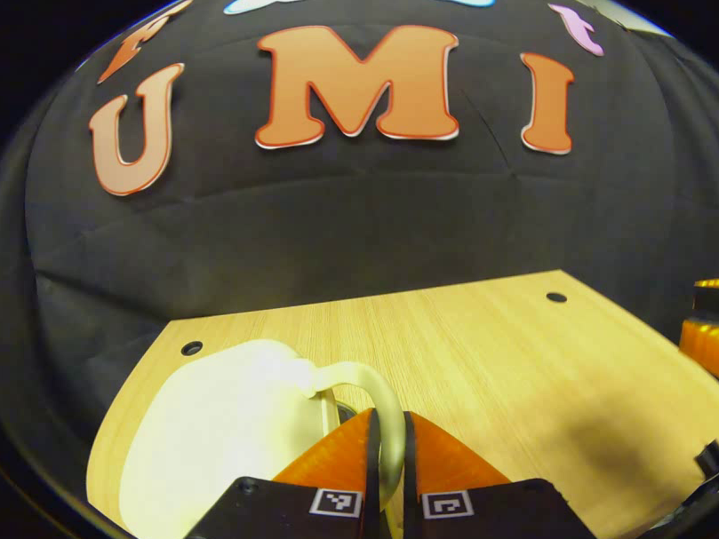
Depth reading at pixel (348, 215)? Measure in mm. A rough figure will do. Digits only. 570
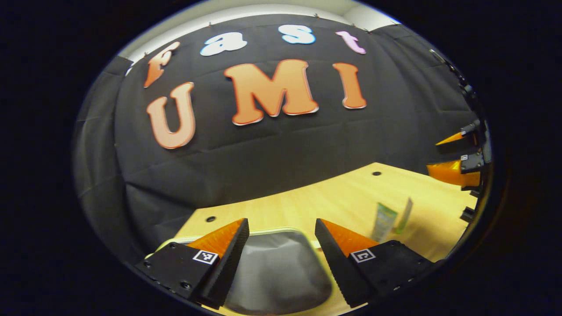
Depth reading at pixel (235, 91)? Measure in mm. A rough figure will do. Digits only. 516
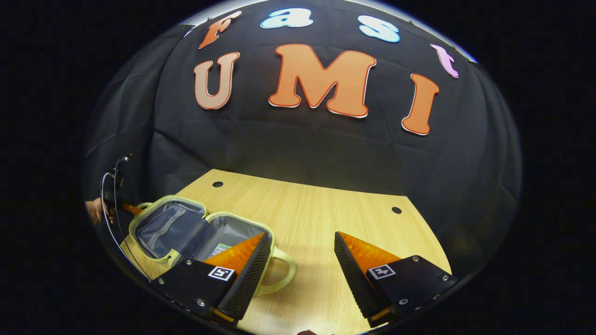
Depth reading at pixel (251, 145)? Measure in mm. A rough figure will do. Digits only. 638
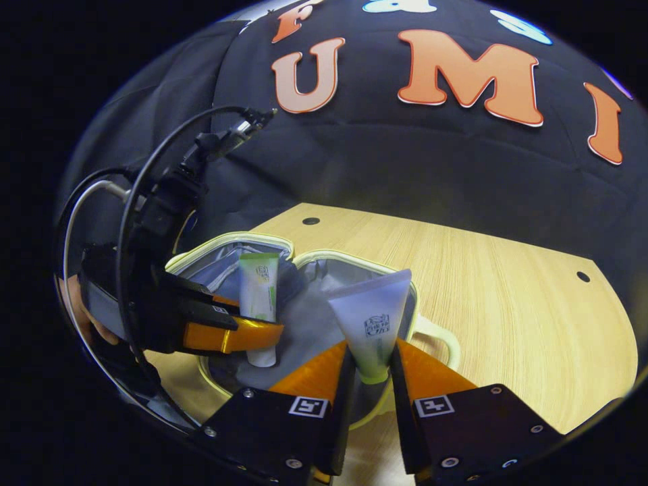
Depth reading at pixel (346, 192)? Measure in mm. A rough figure will do. Digits only. 692
